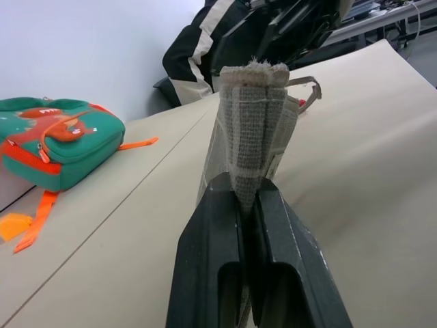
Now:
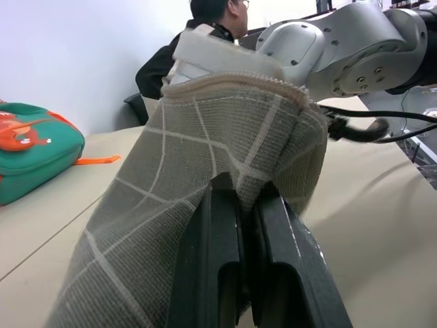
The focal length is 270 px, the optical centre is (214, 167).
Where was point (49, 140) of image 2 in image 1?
[95, 129]
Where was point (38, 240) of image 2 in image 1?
[102, 215]
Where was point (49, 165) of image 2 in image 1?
[98, 152]
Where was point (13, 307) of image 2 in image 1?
[95, 265]
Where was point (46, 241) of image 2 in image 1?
[108, 215]
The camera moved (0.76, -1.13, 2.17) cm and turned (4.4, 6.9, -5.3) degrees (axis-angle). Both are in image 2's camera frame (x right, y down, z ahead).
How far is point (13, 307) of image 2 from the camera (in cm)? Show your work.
In image 1: (95, 265)
Lens distortion: small
Without the rotation = (95, 265) rotated by (-4.4, -6.9, 5.3) degrees = (38, 282)
Shift in x = 38 - 13 = 25 px
Pixels from centre = 38 - 214 = -176 px
Depth = (focal length * move right - pixels from centre * move ahead) / shift = (270 * 0.76 - (-176) * 2.17) / 25 = (205.2 - (-381.92)) / 25 = 587.12 / 25 = 23.5 cm
